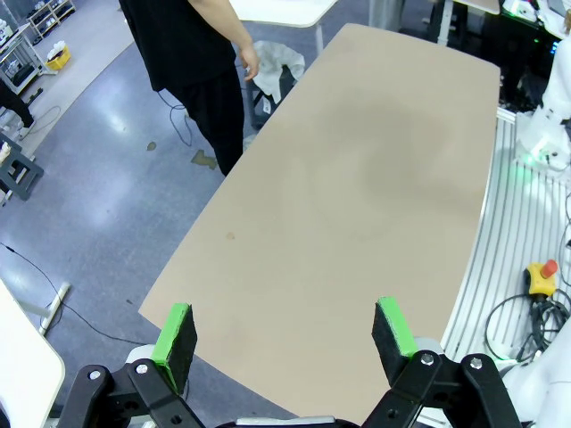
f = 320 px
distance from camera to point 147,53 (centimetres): 96
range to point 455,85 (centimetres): 84
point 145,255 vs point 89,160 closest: point 145,255
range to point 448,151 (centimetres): 74
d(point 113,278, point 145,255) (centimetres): 26
